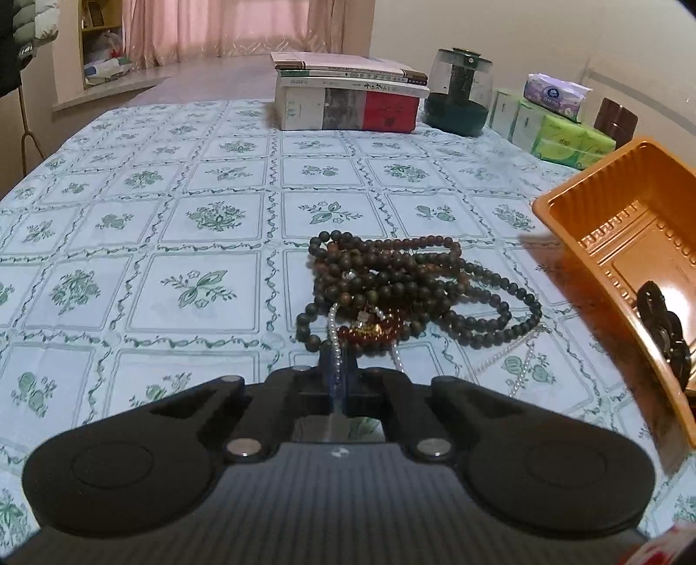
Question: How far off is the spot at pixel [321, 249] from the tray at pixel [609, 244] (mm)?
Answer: Around 288 mm

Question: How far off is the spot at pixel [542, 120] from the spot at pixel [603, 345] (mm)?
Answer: Around 444 mm

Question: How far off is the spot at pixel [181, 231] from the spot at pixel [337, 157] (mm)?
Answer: Around 205 mm

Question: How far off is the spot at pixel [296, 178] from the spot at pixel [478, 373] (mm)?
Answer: Around 241 mm

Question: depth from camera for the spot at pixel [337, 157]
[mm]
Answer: Around 360 mm

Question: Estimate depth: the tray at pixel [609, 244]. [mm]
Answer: Around 245 mm

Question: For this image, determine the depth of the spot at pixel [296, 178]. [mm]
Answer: Around 309 mm

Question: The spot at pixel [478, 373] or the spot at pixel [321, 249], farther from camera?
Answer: The spot at pixel [321, 249]

